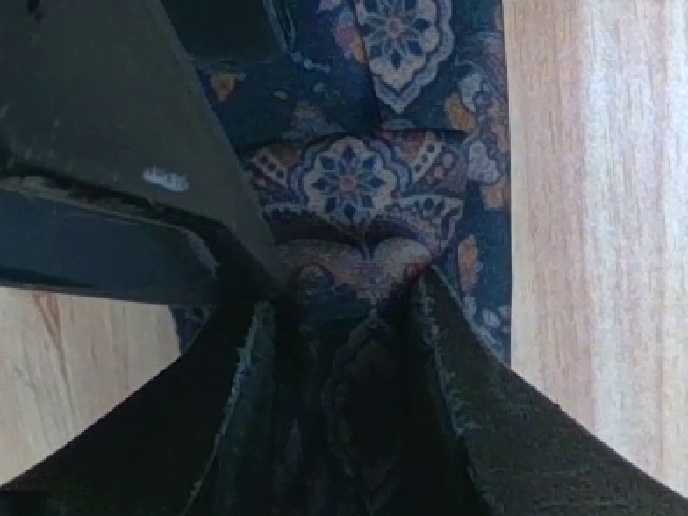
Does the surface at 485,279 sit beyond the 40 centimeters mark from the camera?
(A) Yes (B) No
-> (B)
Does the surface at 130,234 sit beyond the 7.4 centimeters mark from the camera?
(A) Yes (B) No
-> (A)
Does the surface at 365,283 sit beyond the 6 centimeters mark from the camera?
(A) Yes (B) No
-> (A)
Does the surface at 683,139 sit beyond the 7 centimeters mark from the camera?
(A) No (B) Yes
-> (B)
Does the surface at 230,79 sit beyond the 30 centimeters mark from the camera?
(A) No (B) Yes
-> (A)
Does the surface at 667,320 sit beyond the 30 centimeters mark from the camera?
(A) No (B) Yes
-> (A)
